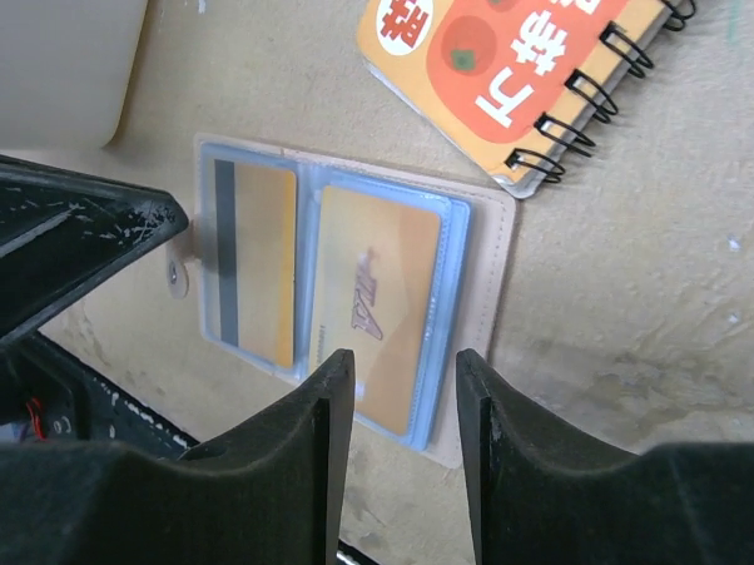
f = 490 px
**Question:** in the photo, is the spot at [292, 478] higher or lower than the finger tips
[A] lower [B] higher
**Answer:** [A] lower

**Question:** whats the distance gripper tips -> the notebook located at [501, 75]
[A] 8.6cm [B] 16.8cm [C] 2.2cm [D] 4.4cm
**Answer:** [A] 8.6cm

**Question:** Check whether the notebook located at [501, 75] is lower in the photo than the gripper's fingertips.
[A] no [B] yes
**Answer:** [A] no

